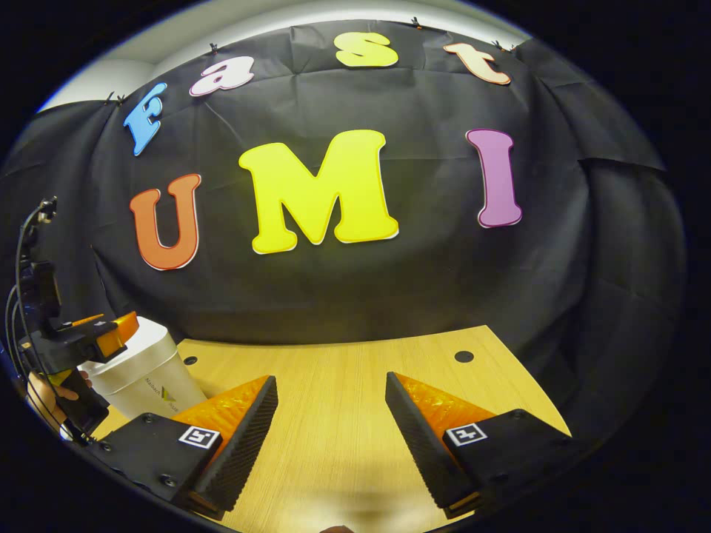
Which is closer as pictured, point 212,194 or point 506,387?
point 506,387

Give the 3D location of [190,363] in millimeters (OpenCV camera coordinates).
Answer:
(-533, 361, 574)

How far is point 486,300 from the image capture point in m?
0.659

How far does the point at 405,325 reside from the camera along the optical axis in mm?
687

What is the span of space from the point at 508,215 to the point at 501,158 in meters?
0.181

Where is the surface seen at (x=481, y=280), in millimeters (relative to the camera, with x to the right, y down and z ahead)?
(374, 43, 631)

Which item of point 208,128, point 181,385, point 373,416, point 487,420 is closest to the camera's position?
point 487,420

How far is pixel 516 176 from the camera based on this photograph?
1.680 feet

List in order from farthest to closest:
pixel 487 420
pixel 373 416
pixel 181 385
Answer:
1. pixel 373 416
2. pixel 181 385
3. pixel 487 420

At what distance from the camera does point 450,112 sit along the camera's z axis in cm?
47.9

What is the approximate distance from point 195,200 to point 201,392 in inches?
22.48

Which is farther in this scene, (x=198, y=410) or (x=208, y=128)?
(x=208, y=128)

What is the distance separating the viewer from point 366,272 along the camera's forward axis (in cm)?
61.2

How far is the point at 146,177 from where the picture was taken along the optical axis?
0.510m

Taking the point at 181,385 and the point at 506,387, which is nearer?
the point at 181,385

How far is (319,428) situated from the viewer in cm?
38.0

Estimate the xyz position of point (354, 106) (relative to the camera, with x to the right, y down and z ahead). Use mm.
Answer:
(11, -479, 487)

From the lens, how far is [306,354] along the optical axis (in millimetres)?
668

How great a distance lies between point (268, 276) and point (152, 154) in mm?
673

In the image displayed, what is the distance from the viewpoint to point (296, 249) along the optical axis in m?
0.590

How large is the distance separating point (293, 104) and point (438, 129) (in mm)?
395

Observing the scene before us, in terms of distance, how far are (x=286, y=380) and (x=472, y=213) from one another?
0.703m

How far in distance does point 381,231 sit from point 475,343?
498mm
